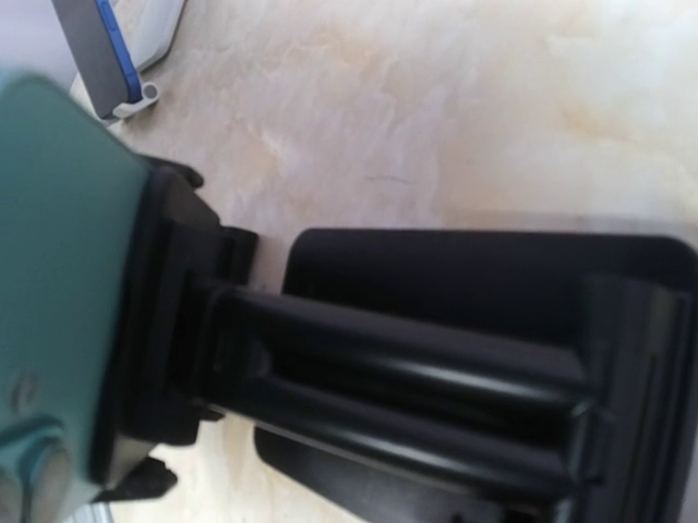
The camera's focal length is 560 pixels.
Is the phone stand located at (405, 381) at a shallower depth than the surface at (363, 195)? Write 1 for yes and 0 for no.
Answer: 1
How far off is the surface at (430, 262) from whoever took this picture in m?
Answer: 0.124
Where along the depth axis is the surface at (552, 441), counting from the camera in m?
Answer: 0.078
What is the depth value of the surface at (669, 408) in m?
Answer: 0.074
